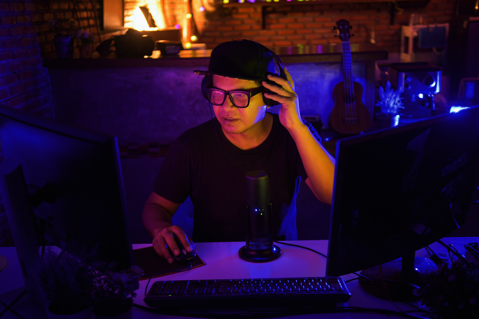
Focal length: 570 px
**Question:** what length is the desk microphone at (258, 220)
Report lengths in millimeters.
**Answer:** 224 millimeters.

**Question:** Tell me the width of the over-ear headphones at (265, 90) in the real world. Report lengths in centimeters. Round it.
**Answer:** 17 centimeters.

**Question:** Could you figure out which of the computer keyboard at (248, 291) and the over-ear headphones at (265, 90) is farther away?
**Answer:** The over-ear headphones.

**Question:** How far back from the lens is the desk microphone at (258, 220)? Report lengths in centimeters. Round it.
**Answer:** 139 centimeters.

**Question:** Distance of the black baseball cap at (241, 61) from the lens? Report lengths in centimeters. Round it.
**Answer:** 149 centimeters.

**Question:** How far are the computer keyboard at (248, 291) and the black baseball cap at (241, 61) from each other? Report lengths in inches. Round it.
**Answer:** 24 inches.

